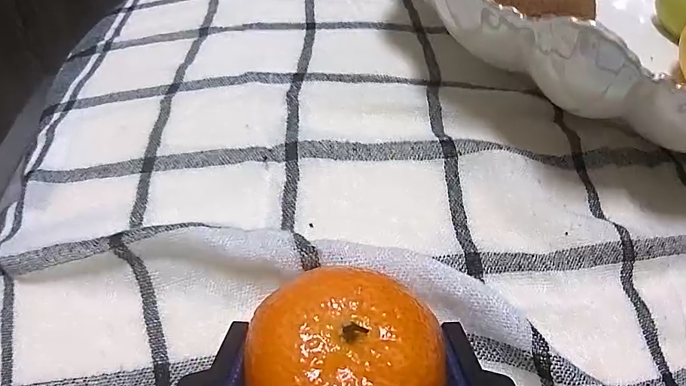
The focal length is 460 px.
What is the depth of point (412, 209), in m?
0.16
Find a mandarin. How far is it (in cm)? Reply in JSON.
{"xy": [343, 354], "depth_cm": 9.1}
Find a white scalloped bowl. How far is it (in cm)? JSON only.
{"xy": [611, 65], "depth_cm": 13.2}
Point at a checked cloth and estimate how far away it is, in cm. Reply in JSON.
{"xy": [272, 112], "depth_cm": 19.7}
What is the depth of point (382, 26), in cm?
24.3
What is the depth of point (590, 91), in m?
0.15
